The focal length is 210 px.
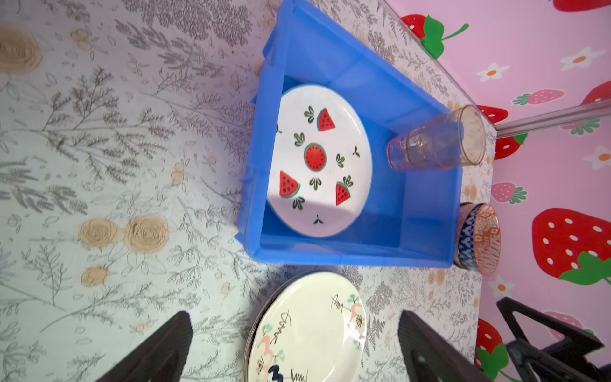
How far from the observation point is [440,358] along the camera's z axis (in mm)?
75

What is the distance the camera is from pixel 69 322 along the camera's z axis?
201 millimetres

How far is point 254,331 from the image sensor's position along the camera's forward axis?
26.6cm

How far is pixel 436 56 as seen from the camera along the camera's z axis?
54.2 centimetres

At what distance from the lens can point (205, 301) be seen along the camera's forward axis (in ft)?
0.852

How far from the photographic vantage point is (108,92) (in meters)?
0.214

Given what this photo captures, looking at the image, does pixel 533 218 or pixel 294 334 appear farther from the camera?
pixel 533 218

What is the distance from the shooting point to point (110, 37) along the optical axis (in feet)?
0.705

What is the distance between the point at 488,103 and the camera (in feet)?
2.146

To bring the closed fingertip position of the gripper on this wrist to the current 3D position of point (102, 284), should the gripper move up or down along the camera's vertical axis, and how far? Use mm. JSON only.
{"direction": "down", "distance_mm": 27}

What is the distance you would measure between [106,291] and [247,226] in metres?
0.162

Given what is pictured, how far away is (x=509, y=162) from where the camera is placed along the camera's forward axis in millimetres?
714

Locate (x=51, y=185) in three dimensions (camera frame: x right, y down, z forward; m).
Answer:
(-0.224, -0.014, 0.195)

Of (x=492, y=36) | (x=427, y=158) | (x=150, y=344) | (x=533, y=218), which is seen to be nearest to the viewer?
(x=150, y=344)

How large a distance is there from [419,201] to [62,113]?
0.515m

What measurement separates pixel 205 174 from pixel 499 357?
918 millimetres

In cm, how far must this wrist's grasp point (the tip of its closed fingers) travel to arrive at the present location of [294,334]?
24.2

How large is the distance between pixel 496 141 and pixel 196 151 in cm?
98.0

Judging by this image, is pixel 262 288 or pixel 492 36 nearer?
pixel 262 288

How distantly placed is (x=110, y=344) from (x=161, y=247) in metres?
0.098

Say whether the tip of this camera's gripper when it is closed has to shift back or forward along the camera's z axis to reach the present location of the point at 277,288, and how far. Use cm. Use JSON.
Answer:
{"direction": "forward", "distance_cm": 19.0}

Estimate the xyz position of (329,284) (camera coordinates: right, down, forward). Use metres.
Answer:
(0.049, 0.118, 0.322)

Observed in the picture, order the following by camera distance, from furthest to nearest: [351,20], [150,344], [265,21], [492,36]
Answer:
[492,36], [351,20], [265,21], [150,344]

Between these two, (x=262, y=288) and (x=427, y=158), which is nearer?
(x=262, y=288)

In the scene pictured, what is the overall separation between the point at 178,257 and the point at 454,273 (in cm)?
65.3

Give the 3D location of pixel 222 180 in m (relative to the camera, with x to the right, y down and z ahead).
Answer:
(-0.094, -0.024, 0.269)

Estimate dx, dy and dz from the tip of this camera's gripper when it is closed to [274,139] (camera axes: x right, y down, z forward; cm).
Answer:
(-2.0, -10.4, 10.3)
